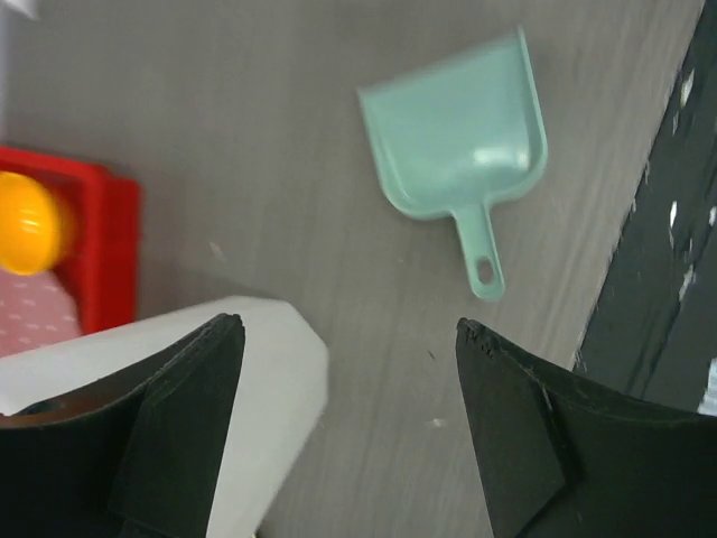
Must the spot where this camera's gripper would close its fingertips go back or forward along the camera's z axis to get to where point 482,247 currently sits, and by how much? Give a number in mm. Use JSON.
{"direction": "forward", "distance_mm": 231}

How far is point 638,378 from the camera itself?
38.0 centimetres

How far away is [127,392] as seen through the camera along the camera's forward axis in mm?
81

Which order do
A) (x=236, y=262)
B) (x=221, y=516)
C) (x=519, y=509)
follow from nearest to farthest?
(x=519, y=509)
(x=221, y=516)
(x=236, y=262)

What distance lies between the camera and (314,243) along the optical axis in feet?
1.469

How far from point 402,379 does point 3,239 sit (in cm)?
47.6

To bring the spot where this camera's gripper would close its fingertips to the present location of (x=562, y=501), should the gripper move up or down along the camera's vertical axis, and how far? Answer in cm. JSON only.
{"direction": "down", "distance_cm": 2.1}

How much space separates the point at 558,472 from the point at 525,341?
1.150 feet

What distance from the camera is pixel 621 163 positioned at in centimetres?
35.7

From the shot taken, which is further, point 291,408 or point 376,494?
point 376,494

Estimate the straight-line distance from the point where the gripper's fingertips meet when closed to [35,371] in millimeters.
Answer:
179

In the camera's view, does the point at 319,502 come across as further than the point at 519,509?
Yes

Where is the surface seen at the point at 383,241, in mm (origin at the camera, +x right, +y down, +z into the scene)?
(23, -29, 427)

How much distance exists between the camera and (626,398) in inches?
3.25

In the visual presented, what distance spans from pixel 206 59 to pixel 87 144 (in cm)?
18.4

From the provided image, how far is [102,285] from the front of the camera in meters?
0.452

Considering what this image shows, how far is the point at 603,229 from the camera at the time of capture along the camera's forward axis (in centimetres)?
37.0

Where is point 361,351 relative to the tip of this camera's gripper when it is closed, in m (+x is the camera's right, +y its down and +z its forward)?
(0.005, 0.064, 0.304)

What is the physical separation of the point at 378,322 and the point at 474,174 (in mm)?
169

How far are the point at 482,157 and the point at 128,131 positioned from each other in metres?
0.385

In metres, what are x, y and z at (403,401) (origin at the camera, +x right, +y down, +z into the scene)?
(0.045, 0.133, 0.449)

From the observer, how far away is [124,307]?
50.1cm

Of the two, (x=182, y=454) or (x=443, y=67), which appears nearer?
(x=182, y=454)

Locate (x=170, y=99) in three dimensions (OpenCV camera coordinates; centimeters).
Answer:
(-20.2, -18.4, 46.6)

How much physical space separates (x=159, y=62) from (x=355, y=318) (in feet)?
1.120

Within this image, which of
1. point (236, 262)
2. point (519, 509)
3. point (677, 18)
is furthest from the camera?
point (236, 262)

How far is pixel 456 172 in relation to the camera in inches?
15.56
